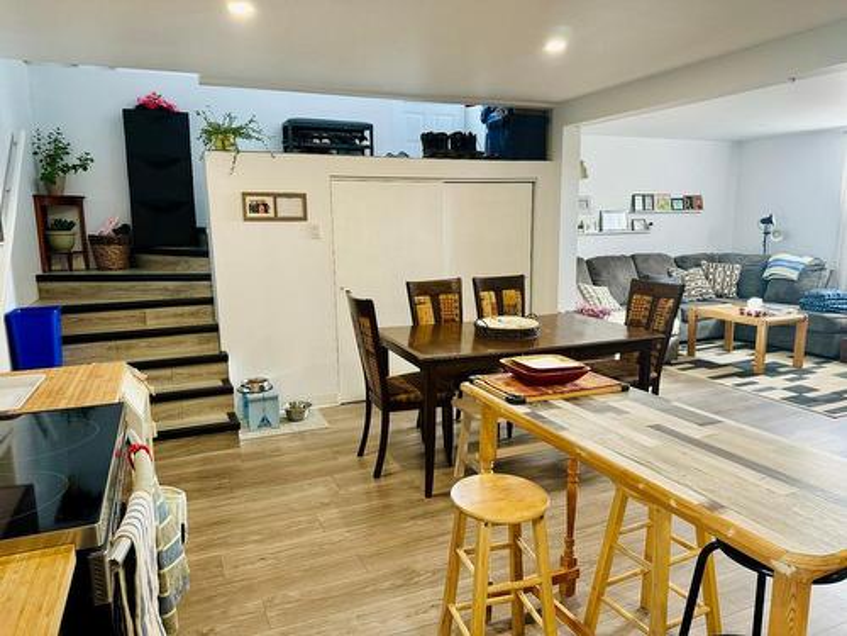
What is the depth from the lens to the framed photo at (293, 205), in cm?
430.5
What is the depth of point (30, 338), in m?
2.834
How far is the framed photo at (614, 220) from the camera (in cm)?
714.8
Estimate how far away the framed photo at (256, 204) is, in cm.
420.3
